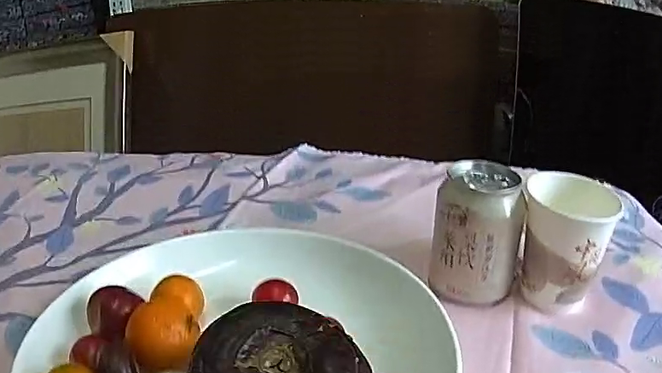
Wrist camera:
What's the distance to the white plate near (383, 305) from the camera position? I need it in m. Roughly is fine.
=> Depth: 0.33 m.
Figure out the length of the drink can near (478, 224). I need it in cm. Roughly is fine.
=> Probably 10 cm.
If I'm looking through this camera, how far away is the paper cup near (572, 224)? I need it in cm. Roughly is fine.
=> Roughly 29 cm from the viewpoint.
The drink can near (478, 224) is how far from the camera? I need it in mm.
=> That's 326 mm.
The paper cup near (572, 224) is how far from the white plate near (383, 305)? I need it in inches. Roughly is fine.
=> I'd say 5 in.
